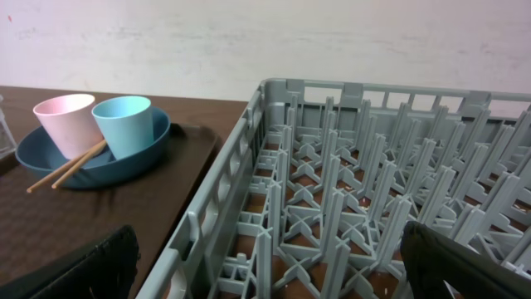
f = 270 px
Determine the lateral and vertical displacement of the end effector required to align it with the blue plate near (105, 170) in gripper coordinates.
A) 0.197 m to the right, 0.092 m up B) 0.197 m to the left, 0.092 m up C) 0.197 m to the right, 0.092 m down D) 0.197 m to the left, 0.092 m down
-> D)
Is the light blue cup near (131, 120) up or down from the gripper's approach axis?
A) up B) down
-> B)
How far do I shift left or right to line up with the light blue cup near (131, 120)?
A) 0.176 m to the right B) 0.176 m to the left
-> B)
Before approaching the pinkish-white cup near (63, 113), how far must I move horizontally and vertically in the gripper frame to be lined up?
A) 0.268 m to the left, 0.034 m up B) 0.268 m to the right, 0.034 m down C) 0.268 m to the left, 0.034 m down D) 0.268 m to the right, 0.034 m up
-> C)
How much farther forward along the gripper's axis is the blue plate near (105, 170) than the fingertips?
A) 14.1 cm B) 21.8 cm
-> B)
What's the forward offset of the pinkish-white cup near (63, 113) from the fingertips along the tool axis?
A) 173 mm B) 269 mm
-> B)
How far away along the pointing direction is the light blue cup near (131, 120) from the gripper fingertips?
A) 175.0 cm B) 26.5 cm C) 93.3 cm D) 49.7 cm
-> B)
